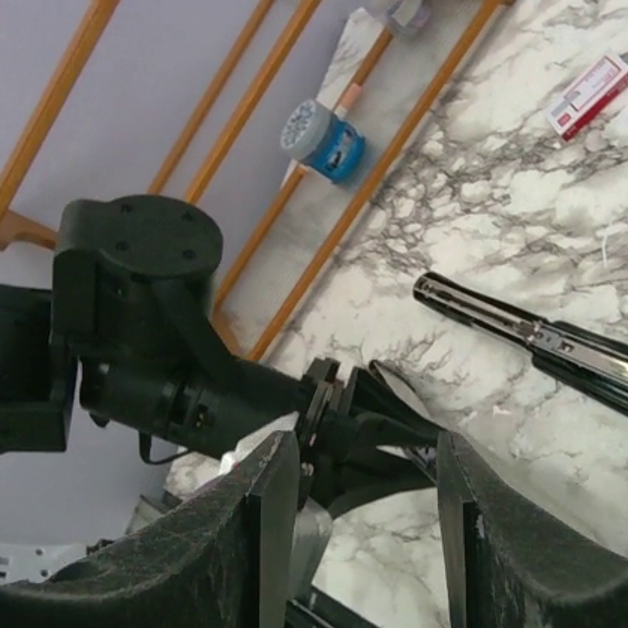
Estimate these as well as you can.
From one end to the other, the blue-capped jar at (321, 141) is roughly 9.0 centimeters.
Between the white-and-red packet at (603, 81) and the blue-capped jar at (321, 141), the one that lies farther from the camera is the blue-capped jar.
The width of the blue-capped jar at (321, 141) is 6.0 centimeters.
